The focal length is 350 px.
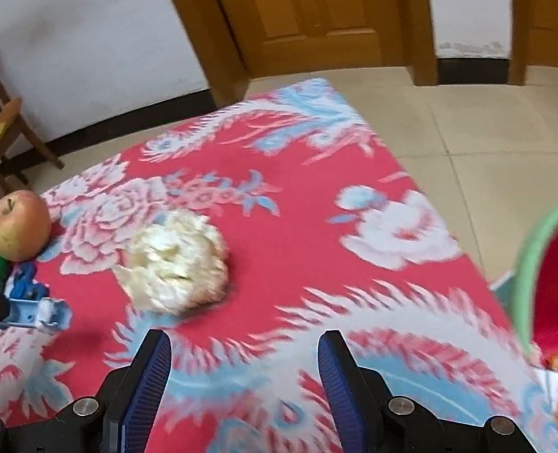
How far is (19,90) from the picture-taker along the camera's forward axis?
4.785 ft

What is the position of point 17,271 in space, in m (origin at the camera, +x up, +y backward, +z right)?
(-0.041, -0.275, -0.254)

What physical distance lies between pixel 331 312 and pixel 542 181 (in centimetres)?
107.3

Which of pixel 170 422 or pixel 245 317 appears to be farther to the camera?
pixel 245 317

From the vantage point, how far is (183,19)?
1233mm

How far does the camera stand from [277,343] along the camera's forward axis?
7.07 inches

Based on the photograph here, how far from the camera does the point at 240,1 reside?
1.389 meters

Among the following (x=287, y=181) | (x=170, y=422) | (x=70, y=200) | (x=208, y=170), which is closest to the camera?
(x=170, y=422)

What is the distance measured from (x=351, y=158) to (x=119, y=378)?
0.225 m

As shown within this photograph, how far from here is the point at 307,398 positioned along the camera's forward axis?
15.5cm

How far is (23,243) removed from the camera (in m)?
0.262

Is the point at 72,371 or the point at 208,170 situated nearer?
the point at 72,371

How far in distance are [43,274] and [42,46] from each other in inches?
64.99

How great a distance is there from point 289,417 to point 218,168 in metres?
0.213

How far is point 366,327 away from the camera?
0.173 meters

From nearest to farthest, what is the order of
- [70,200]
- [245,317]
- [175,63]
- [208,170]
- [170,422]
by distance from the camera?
1. [170,422]
2. [245,317]
3. [208,170]
4. [70,200]
5. [175,63]

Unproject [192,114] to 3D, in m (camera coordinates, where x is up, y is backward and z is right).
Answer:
(0.541, -1.597, -0.406)

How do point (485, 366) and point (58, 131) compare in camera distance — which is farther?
point (58, 131)

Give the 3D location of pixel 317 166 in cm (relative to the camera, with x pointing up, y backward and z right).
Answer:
(4.6, -26.8, 3.0)

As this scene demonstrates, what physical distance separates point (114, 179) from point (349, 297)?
276mm

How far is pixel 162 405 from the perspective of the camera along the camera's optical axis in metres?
0.168

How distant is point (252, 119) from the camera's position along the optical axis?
0.342 metres

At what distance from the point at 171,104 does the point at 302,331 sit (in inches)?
63.13
